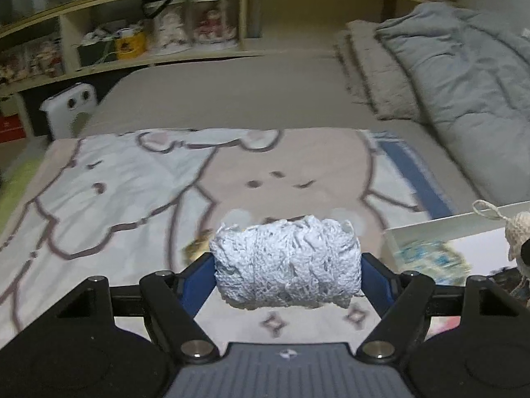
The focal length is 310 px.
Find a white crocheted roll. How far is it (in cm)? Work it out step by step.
Location: (307, 261)
Endpoints: (215, 262), (360, 261)
Span in the image = sqrt((360 - 215)**2 + (262 - 261)**2) = 145 px
Actual span ~ 6.4 cm
Depth = focal length * actual span / span in the image = 310 * 6.4 / 145 = 13.7 cm
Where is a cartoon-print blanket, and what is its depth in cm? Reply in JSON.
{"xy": [117, 210], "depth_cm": 42.8}
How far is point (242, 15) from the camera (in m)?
0.917
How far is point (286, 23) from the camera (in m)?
1.190
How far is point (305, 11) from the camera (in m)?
1.160
